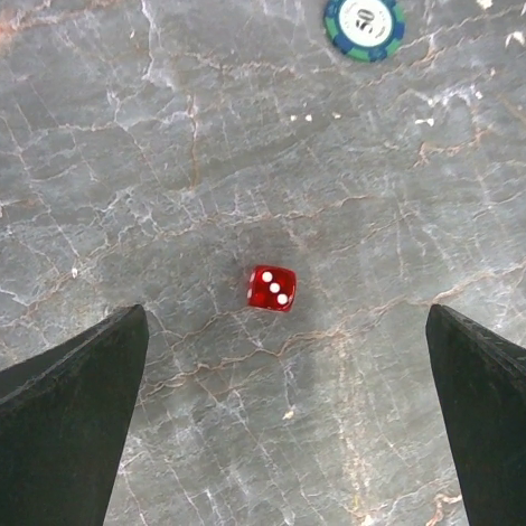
(1) Which is the closer of the two, the small red die or the blue-green chip?
Options: the small red die | the blue-green chip
Solution: the small red die
(2) Could you tell me the width of the small red die? [centimetres]
Solution: 1.9 centimeters
